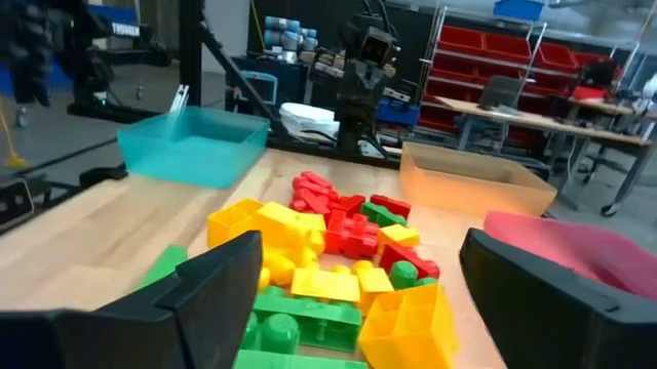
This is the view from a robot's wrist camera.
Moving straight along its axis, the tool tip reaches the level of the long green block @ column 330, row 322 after 12.0 centimeters.
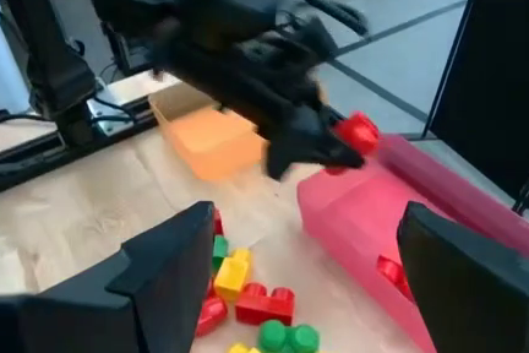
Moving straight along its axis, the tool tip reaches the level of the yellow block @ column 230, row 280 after 27.1 centimeters.
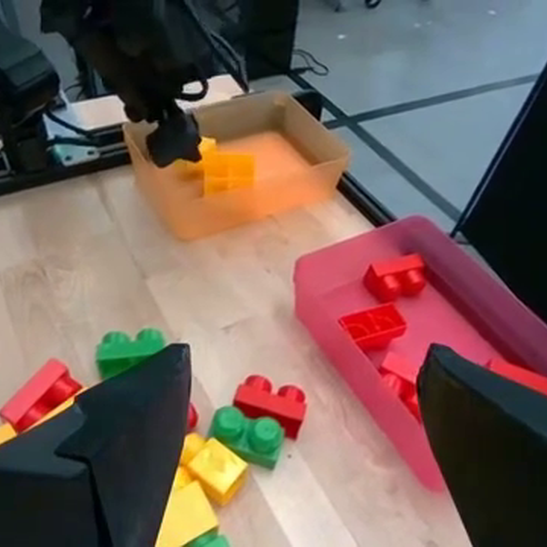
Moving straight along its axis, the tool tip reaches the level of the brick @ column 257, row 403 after 26.6 centimeters.
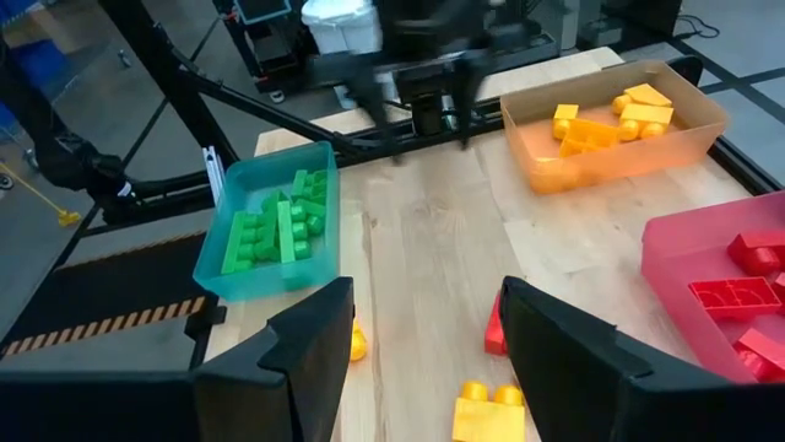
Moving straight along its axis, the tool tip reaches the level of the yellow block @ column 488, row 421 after 17.6 centimeters.
